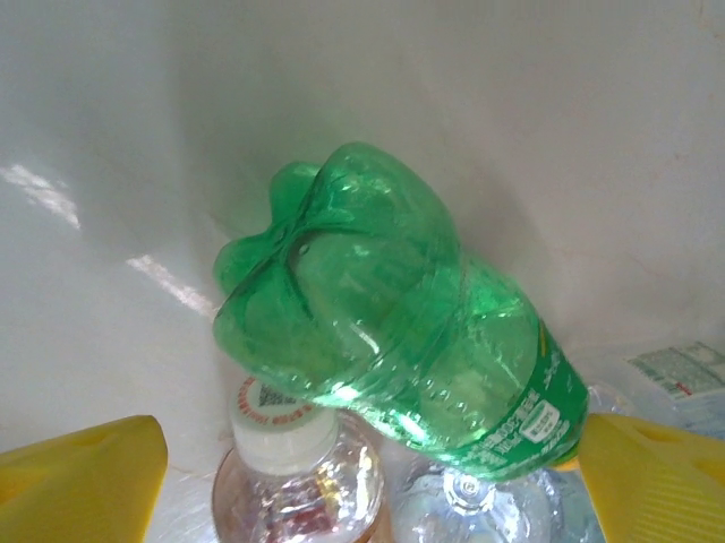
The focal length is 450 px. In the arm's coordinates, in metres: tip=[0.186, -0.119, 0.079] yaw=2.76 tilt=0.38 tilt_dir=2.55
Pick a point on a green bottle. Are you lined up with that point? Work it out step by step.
Green bottle: at (360, 310)
Spot straight below the gripper: (354, 403)
Offset right in the picture ≈ 0.002 m
Offset up in the picture ≈ 0.025 m
Picture right, in the arm's axes = (cos(yaw), sin(yaw)) = (cos(2.76), sin(2.76)) = (-0.928, 0.372)
Picture up, in the arm's axes = (-sin(yaw), cos(yaw)) = (-0.372, -0.928)
Move = offset right × picture right + offset up × picture up = 0.002 × (-0.928, 0.372) + 0.025 × (-0.372, -0.928) = (-0.011, -0.022) m
Target = tip + move = (0.186, -0.119) + (-0.011, -0.022) = (0.175, -0.141) m
Distance to move = √((-0.011)² + (-0.022)²) = 0.025 m
Lined up (within 0.02 m)? 0.025 ≥ 0.02, so no
